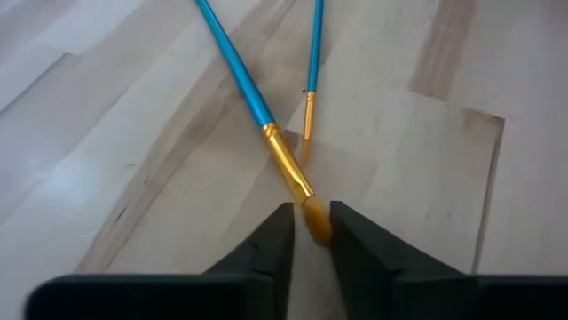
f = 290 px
If the gripper's fingertips can travel only 3 centimeters, is the thin paintbrush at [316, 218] out of reach?
no
In camera terms, the target is the thin paintbrush at [316, 218]: what left/right, up/down and forward/back move should the gold ferrule at [300, 188] make to get there? Use centimeters. Count right and up and forward as positive.
(+0, -1, -1)
